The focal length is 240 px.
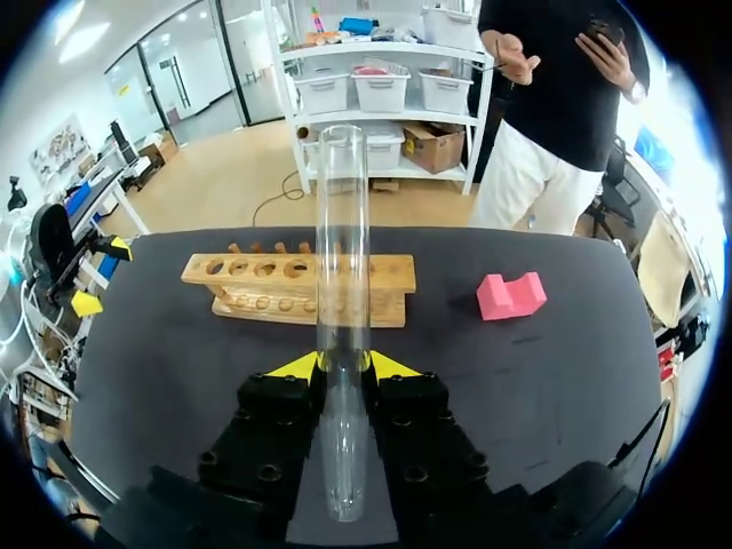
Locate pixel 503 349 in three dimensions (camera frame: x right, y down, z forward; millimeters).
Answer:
(177, 97, 228)

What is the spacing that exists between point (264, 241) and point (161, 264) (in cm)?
21.8

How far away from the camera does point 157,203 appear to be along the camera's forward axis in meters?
1.95

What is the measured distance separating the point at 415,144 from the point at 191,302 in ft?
4.95

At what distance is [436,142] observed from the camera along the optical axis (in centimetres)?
122.2

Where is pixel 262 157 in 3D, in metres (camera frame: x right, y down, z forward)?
(-0.877, -1.080, 2.114)

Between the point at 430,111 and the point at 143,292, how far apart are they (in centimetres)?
146.9

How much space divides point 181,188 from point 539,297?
2.85m

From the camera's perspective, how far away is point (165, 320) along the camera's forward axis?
27.8 centimetres

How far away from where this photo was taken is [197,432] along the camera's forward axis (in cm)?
18.8

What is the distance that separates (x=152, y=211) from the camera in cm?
187.0

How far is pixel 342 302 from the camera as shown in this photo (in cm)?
9.9

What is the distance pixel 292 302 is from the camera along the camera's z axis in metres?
0.27

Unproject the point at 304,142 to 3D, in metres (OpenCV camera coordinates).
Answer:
(-0.280, -0.752, 1.316)

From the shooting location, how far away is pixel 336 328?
98 mm

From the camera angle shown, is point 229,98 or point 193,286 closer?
point 193,286

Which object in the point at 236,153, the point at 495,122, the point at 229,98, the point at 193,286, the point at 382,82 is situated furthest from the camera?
the point at 229,98

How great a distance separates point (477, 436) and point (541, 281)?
0.23 m

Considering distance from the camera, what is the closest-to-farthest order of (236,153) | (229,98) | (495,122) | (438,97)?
(438,97) → (495,122) → (236,153) → (229,98)

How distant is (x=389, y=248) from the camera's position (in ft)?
1.07

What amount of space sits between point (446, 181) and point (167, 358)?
6.106ft

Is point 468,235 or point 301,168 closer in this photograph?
point 468,235

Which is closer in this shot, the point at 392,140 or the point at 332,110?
the point at 332,110
